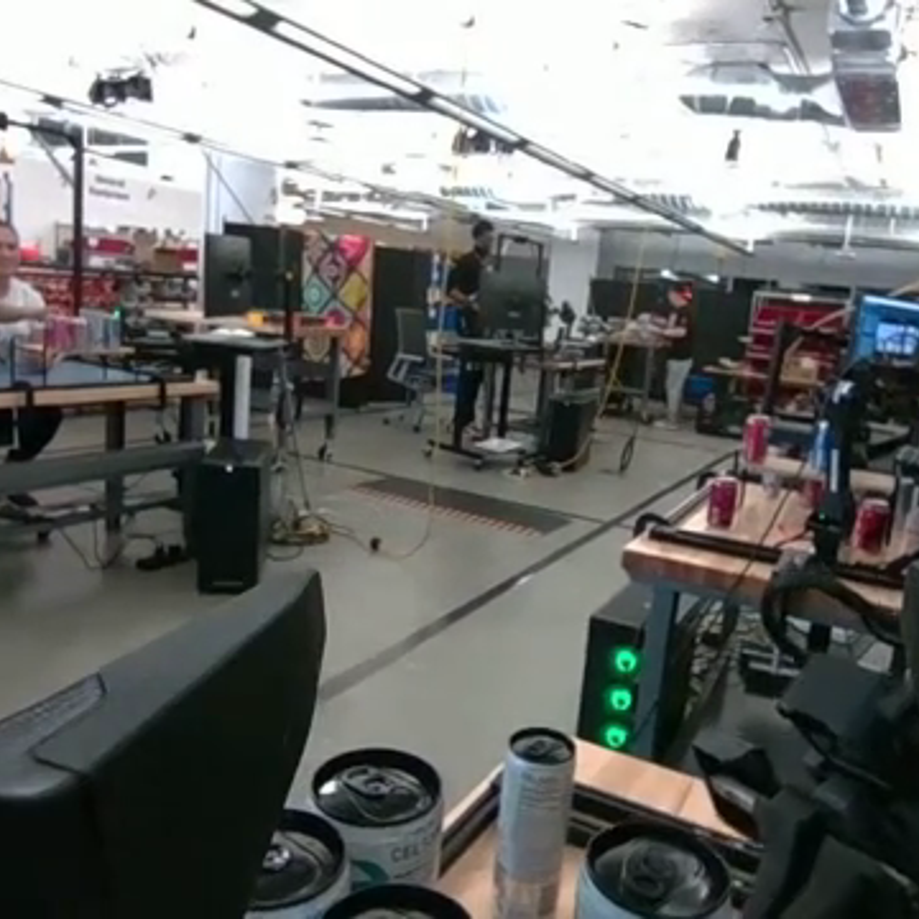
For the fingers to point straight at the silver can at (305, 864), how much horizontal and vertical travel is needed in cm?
left 9.2 and down 17.9
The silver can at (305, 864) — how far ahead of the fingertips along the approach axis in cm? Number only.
13.1
